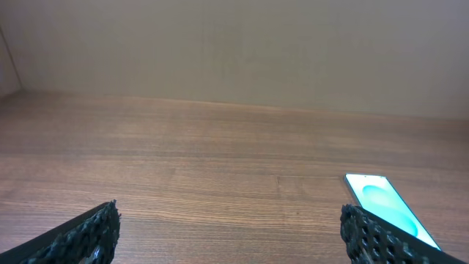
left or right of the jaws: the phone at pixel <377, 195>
right
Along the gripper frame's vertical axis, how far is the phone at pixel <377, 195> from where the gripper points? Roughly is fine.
down by 17 centimeters
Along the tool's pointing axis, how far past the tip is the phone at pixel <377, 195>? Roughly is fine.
20 centimeters
